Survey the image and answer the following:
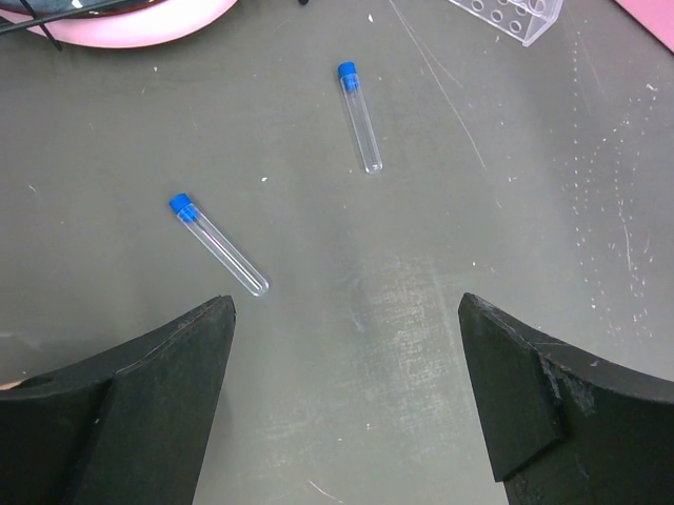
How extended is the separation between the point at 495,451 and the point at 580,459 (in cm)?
4.6

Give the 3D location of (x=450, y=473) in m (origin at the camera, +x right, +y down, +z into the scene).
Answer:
(0.076, 0.156, 0.287)

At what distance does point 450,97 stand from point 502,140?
0.06m

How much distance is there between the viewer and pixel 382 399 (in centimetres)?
28.5

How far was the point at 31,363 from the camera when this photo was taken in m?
0.24

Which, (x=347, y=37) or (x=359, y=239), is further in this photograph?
(x=347, y=37)

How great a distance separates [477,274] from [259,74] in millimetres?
220

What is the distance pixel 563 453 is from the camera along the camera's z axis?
0.08 meters

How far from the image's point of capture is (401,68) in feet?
1.07

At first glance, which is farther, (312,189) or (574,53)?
(574,53)

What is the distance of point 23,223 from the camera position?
0.25 metres

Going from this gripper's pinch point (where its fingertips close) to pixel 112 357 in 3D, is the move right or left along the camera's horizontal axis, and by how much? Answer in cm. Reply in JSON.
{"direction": "left", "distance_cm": 5.2}

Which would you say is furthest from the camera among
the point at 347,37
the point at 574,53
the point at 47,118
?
the point at 574,53

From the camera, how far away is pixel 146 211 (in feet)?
0.88

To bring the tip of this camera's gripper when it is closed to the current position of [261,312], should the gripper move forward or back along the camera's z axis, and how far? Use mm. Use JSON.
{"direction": "forward", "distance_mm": 126}

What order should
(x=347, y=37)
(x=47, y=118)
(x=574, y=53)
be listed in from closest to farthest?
(x=47, y=118) → (x=347, y=37) → (x=574, y=53)

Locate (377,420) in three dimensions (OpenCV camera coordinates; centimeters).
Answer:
(2.4, 11.5, 28.2)

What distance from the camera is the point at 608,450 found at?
64 mm

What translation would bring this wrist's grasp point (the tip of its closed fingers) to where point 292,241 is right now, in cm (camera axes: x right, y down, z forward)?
(-3.6, -2.7, 13.7)

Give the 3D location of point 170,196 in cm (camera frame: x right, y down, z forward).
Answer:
(-11.5, -3.8, 27.2)

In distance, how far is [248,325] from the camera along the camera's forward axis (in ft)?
0.89

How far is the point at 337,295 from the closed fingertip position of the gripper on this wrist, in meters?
0.14

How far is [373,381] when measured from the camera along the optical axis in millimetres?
285

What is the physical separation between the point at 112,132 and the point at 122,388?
9.72 inches

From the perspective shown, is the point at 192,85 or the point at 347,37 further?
the point at 347,37

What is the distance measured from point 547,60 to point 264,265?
0.995ft

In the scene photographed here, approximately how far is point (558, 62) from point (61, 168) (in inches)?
15.80
